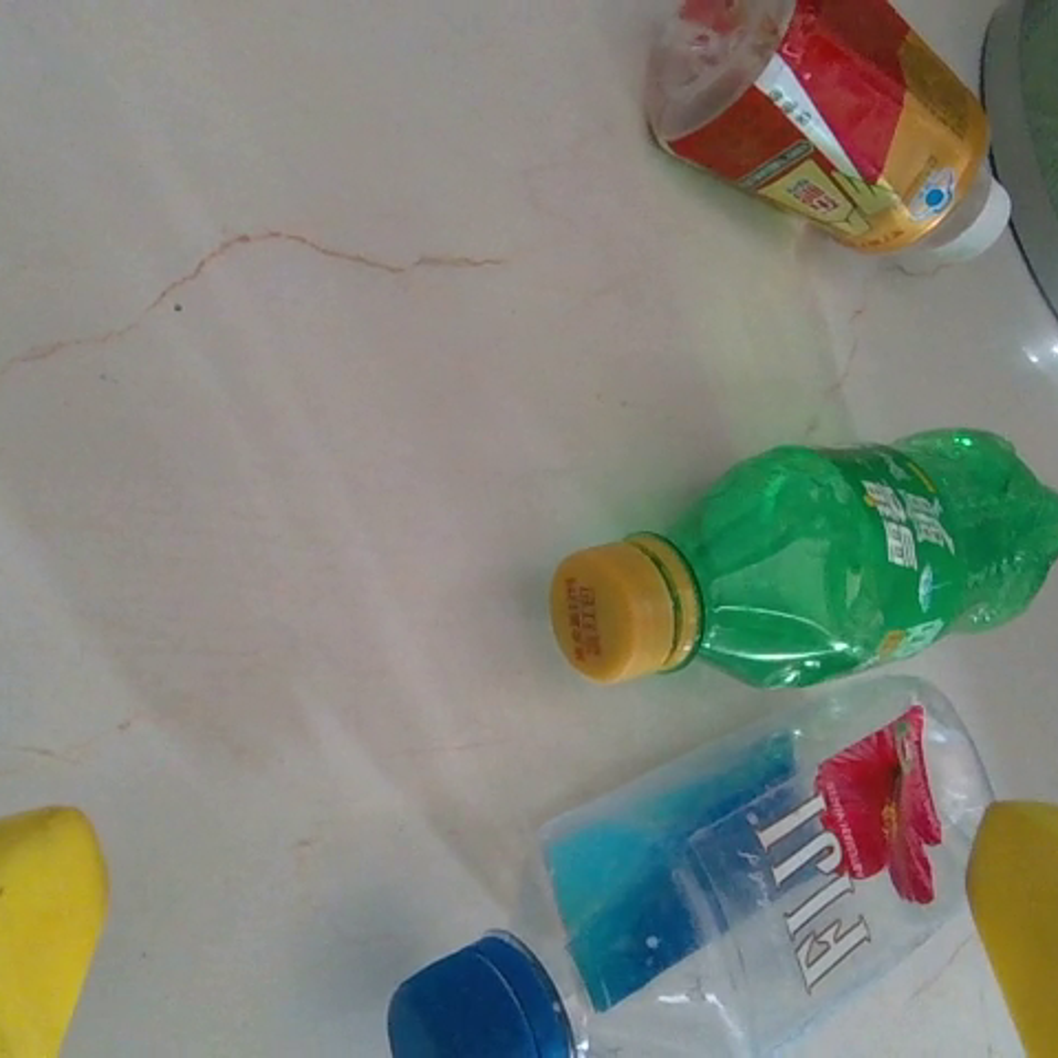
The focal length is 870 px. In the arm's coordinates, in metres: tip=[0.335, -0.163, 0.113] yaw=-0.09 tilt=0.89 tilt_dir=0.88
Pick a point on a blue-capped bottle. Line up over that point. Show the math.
Blue-capped bottle: at (739, 893)
Spot straight below the gripper: (256, 803)
Error right in the image ≈ 0.078 m
Error up in the image ≈ -0.017 m
Image right, in the arm's axes = (cos(yaw), sin(yaw)) = (cos(-0.09), sin(-0.09)) = (0.996, -0.090)
Image up, in the arm's axes = (-sin(yaw), cos(yaw)) = (0.090, 0.996)
Move = error right × image right + error up × image up = 0.078 × (0.996, -0.090) + (-0.017) × (0.090, 0.996) = (0.076, -0.024) m
Goal = tip + move = (0.335, -0.163) + (0.076, -0.024) = (0.411, -0.187) m
Length of the move = √(0.076² + (-0.024)²) = 0.080 m
Lined up to begin with (within 0.02 m)? 0.080 ≥ 0.02, so no
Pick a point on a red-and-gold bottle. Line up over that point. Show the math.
Red-and-gold bottle: at (827, 122)
Spot straight below the gripper: (256, 803)
Error right in the image ≈ 0.130 m
Error up in the image ≈ 0.178 m
Image right, in the arm's axes = (cos(yaw), sin(yaw)) = (cos(-0.09), sin(-0.09)) = (0.996, -0.090)
Image up, in the arm's axes = (-sin(yaw), cos(yaw)) = (0.090, 0.996)
Move = error right × image right + error up × image up = 0.130 × (0.996, -0.090) + 0.178 × (0.090, 0.996) = (0.146, 0.166) m
Goal = tip + move = (0.335, -0.163) + (0.146, 0.166) = (0.481, 0.003) m
Length of the move = √(0.146² + 0.166²) = 0.221 m
Lined up to begin with (within 0.02 m)? 0.221 ≥ 0.02, so no
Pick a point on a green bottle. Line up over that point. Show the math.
Green bottle: at (849, 563)
Spot straight below the gripper: (256, 803)
Error right in the image ≈ 0.115 m
Error up in the image ≈ 0.051 m
Image right, in the arm's axes = (cos(yaw), sin(yaw)) = (cos(-0.09), sin(-0.09)) = (0.996, -0.090)
Image up, in the arm's axes = (-sin(yaw), cos(yaw)) = (0.090, 0.996)
Move = error right × image right + error up × image up = 0.115 × (0.996, -0.090) + 0.051 × (0.090, 0.996) = (0.119, 0.040) m
Goal = tip + move = (0.335, -0.163) + (0.119, 0.040) = (0.454, -0.123) m
Length of the move = √(0.119² + 0.040²) = 0.126 m
Lined up to begin with (within 0.02 m)? 0.126 ≥ 0.02, so no
